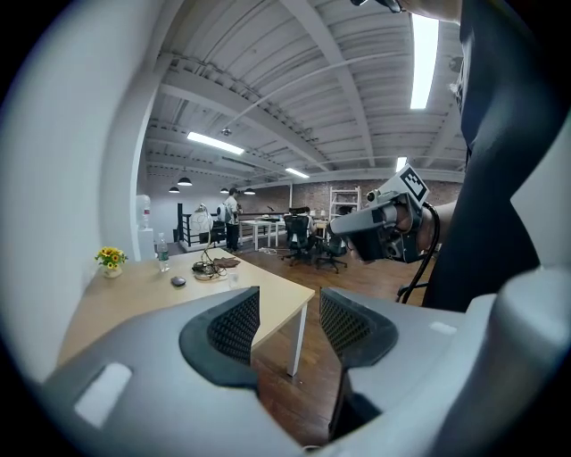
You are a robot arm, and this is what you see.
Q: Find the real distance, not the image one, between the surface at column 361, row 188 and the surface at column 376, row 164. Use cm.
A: 95 centimetres.
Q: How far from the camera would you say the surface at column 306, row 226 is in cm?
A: 260 centimetres.
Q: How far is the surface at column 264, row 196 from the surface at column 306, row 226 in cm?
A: 336 centimetres.
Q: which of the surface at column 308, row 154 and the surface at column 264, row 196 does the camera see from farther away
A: The surface at column 264, row 196.
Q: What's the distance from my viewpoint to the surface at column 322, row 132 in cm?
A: 268 centimetres.
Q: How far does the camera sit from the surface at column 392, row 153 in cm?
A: 297 centimetres.
